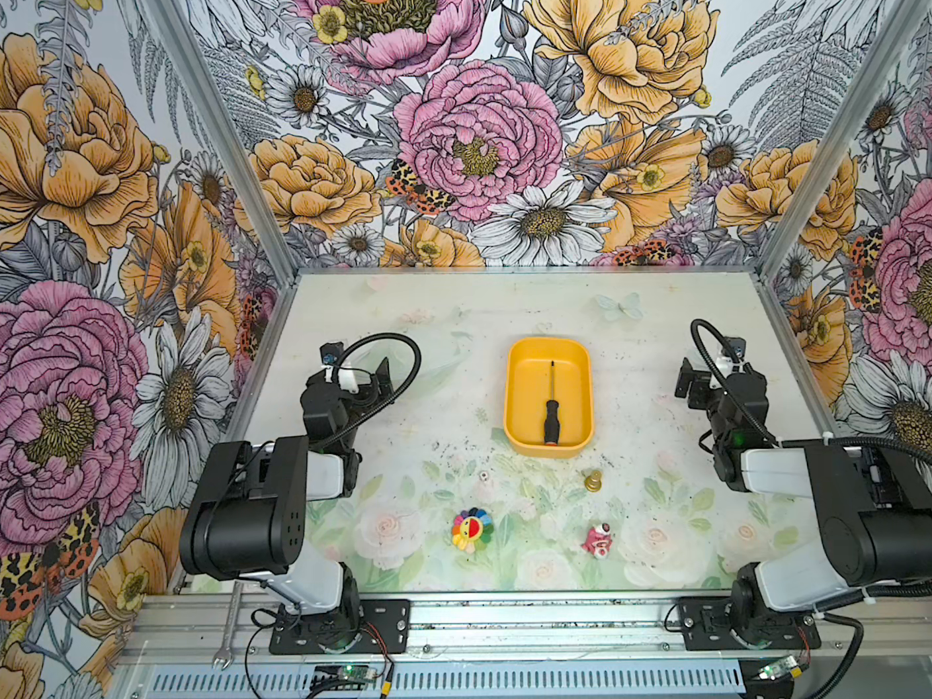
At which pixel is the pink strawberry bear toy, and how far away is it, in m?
(598, 541), 0.794 m
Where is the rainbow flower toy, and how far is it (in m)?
(472, 529), 0.835 m
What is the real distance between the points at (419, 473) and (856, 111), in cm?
105.7
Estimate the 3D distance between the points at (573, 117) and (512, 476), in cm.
69.1
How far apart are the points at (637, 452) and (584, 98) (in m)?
0.675
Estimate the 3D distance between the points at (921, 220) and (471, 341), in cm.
83.7
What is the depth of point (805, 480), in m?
0.568
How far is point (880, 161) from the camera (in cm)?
90.5
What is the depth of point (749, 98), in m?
0.955
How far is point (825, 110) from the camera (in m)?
0.970
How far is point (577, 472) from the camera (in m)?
0.911
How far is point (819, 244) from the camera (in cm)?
107.9
